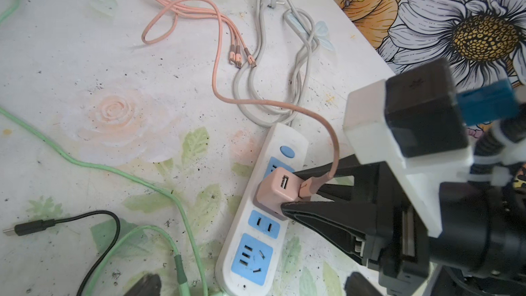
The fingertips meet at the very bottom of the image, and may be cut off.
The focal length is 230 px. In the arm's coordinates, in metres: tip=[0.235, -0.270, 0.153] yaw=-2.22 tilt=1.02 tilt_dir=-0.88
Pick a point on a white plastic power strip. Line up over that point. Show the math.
White plastic power strip: pixel (250, 264)
Going straight down, the gripper lands at: (197, 293)
Gap right in the picture ≈ 0.041 m
Gap up in the picture ≈ 0.021 m
Picture right, in the arm's axes = (cos(yaw), sin(yaw)) = (cos(-2.22), sin(-2.22)) = (-0.605, -0.797)
Picture up, in the arm's axes = (-sin(yaw), cos(yaw)) = (0.797, -0.605)
Move = gap right × picture right + gap up × picture up = 0.041 × (-0.605, -0.797) + 0.021 × (0.797, -0.605) = (-0.008, -0.045) m
Goal = tip + move = (0.235, -0.270) + (-0.008, -0.045) = (0.227, -0.315) m
Length of the move = √((-0.008)² + (-0.045)²) = 0.046 m
Lined up already (within 0.02 m)? 0.046 ≥ 0.02, so no
